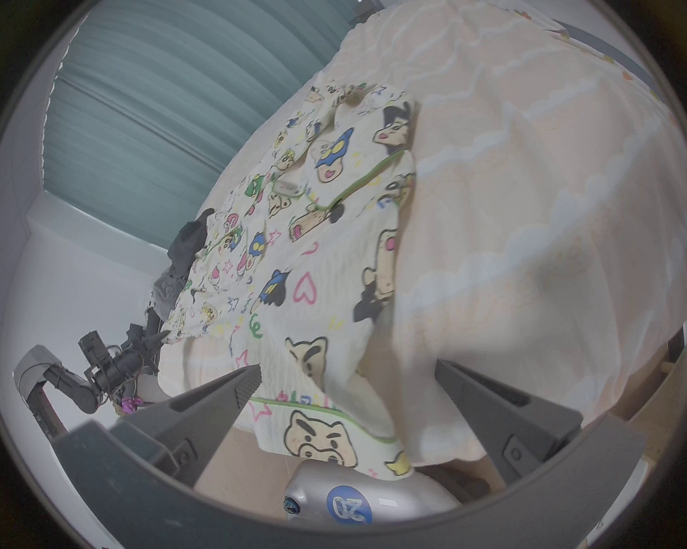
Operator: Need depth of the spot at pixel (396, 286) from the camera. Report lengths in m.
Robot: 0.100 m
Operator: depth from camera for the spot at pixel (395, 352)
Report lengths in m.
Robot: 0.090 m
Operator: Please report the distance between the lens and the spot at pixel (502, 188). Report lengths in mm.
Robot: 77 mm
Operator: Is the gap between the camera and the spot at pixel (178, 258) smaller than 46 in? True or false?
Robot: true
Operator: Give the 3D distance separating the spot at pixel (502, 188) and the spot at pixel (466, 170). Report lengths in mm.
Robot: 26 mm
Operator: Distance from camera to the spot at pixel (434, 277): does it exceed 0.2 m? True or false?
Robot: false
